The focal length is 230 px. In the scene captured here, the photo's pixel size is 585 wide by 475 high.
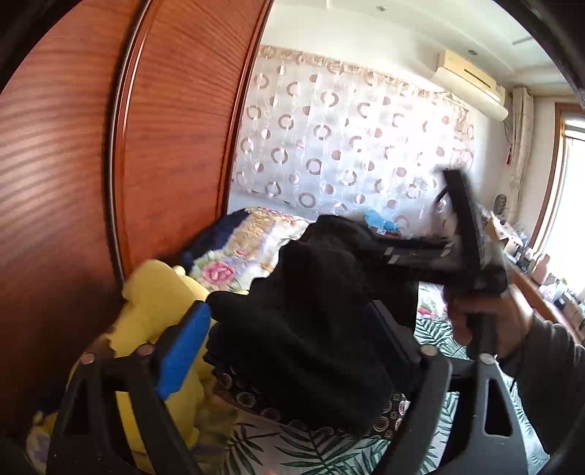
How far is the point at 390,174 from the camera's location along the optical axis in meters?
1.70

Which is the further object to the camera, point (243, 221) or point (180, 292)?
point (243, 221)

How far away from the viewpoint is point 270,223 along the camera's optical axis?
1.14 m

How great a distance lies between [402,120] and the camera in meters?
1.48

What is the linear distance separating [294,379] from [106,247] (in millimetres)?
557

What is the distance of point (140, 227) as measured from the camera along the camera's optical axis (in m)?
0.55

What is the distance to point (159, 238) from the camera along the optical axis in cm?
65.7

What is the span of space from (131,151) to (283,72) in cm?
166.3

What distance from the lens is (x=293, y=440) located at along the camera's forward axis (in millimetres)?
150

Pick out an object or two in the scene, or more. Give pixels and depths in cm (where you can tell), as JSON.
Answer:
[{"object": "wooden wardrobe", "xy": [73, 164]}, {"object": "leaf-print bed sheet", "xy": [329, 456]}, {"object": "yellow plush toy", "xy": [157, 303], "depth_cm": 30.1}, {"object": "black garment", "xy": [310, 329]}]

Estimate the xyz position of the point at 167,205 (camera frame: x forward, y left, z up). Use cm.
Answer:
(65.5, 38.7, 13.2)

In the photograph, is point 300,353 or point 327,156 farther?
point 327,156

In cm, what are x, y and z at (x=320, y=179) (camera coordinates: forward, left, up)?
(184.7, -28.8, 56.5)

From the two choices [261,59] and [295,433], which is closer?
[295,433]

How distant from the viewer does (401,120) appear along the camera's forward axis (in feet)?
4.86

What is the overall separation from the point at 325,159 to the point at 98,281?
5.780 ft

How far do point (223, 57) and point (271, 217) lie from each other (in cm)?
83.5

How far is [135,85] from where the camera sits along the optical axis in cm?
32.6
